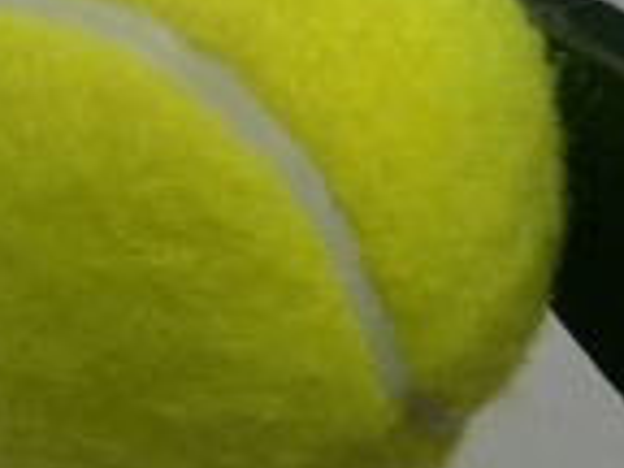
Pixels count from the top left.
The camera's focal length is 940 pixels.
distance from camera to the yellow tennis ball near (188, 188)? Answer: 6.6 cm
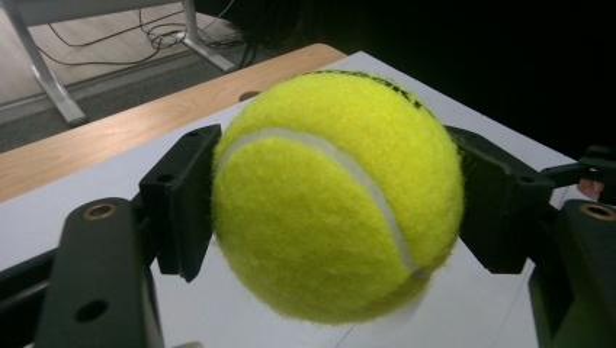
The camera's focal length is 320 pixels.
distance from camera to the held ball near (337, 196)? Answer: 6.6 cm
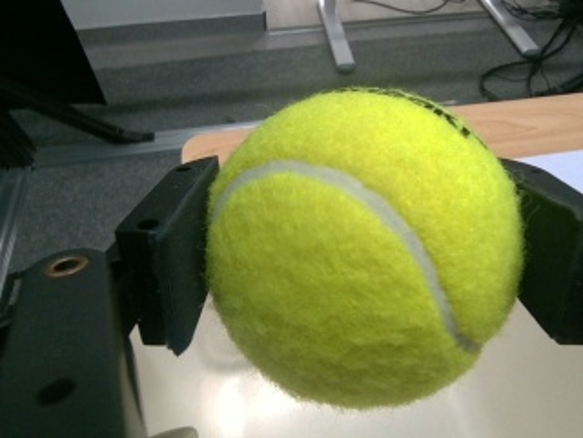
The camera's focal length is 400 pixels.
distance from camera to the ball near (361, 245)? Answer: 6.7 cm
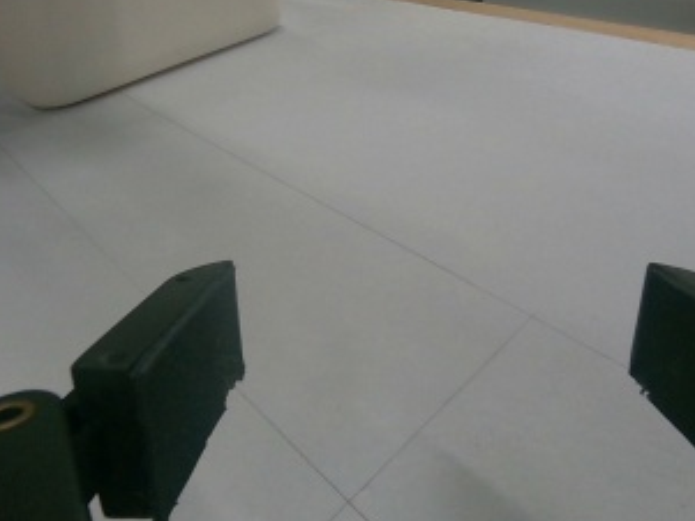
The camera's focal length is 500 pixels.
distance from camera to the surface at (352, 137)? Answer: 30.6 cm
